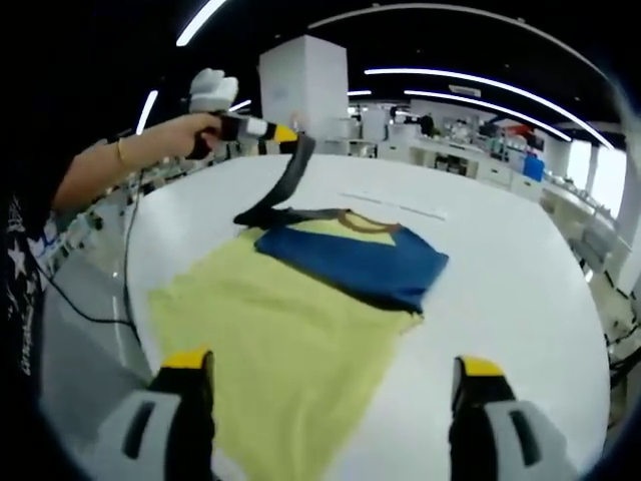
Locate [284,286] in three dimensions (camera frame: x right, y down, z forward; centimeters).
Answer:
(-6.0, 3.7, 27.3)

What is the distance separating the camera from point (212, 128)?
0.704ft

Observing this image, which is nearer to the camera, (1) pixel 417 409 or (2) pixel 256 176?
(1) pixel 417 409

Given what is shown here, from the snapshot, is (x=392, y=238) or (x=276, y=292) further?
(x=392, y=238)

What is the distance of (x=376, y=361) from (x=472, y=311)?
0.492ft

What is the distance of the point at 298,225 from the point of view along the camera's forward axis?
0.403m

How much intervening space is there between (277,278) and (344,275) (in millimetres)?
92

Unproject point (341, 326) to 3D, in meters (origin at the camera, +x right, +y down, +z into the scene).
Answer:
(0.012, 0.072, 0.216)

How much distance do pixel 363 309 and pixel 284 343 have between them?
0.316 feet

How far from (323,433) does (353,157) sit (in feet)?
3.811

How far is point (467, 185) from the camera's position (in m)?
0.669

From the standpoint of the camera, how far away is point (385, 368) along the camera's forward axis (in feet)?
0.571

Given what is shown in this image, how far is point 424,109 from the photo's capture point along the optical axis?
4.463m

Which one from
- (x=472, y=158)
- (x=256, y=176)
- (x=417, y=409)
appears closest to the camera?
(x=417, y=409)

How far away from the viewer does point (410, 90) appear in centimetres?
434.3

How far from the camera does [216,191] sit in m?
0.736

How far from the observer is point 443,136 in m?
4.307
